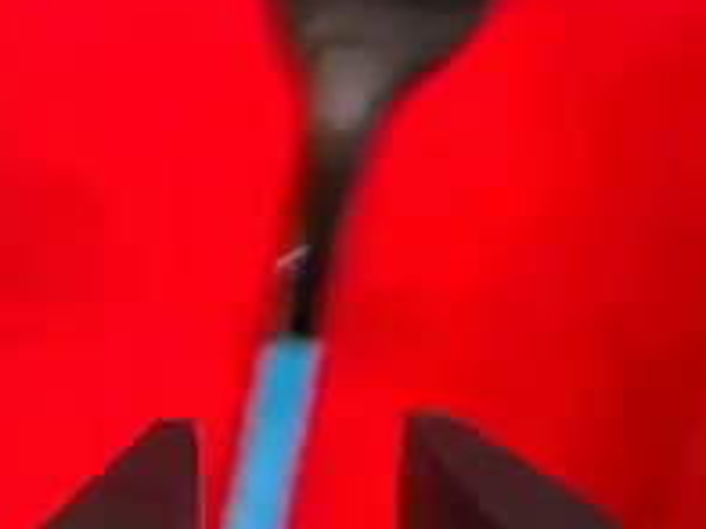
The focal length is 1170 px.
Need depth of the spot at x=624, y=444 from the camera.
12.9 centimetres.

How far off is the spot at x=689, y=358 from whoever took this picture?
12.8 centimetres.

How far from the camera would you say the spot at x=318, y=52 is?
12.3 centimetres.

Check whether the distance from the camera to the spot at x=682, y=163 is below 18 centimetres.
Yes.

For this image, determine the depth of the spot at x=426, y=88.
12.5 centimetres.

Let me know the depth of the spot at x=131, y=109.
12.5 centimetres.

